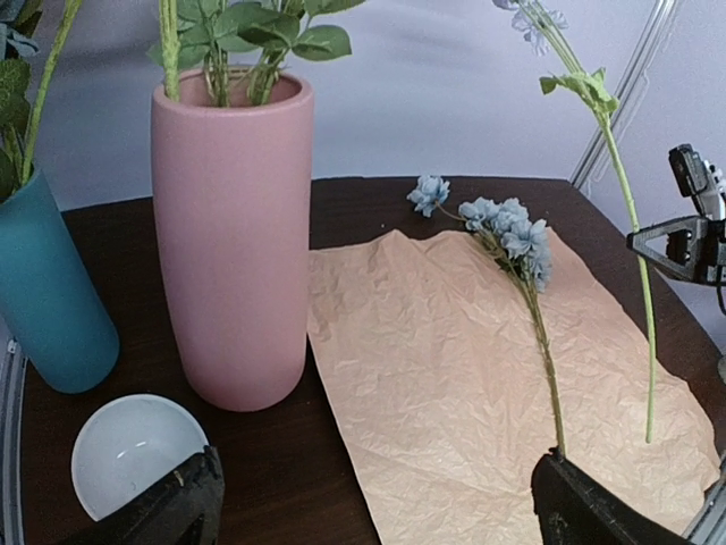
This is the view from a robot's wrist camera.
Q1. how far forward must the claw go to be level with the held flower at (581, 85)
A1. 29.7 cm

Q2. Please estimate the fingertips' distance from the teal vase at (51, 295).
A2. 27.9 cm

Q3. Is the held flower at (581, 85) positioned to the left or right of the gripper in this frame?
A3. right

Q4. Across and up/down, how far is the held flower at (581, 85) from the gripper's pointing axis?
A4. 19.9 cm to the right / 13.6 cm up

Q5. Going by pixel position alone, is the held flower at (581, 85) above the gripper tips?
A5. yes

